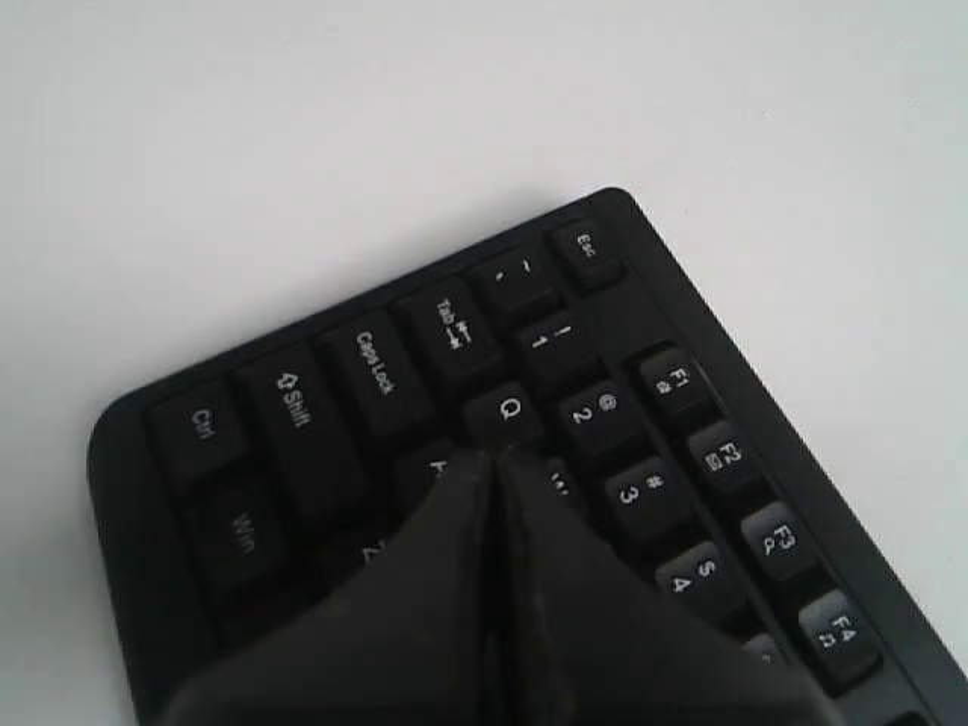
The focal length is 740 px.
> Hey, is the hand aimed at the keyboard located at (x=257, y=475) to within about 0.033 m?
no
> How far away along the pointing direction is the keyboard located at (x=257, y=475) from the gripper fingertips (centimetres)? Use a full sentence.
The keyboard located at (x=257, y=475) lies ahead of the gripper tips, along the gripper axis, by 3.5 cm.
